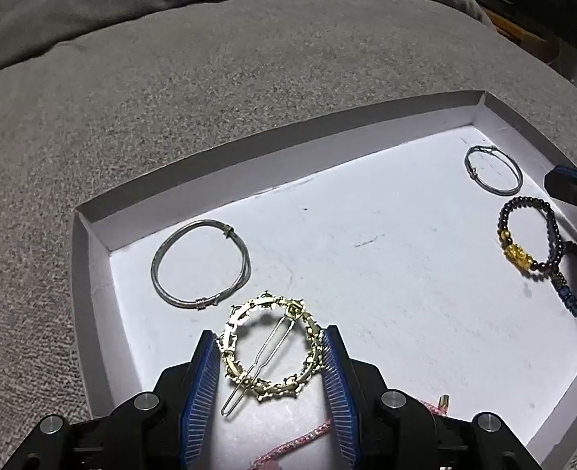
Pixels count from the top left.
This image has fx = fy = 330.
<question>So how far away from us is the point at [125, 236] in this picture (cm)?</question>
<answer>15.1</answer>
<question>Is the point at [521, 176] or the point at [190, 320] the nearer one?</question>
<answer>point at [190, 320]</answer>
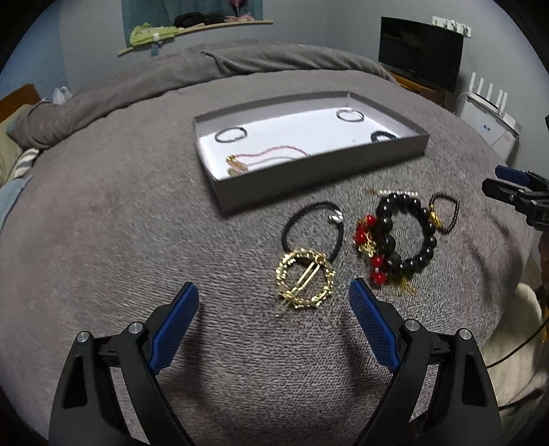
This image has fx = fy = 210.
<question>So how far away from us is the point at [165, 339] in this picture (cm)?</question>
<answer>6.8</answer>
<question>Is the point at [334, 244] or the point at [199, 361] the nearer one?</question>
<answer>point at [199, 361]</answer>
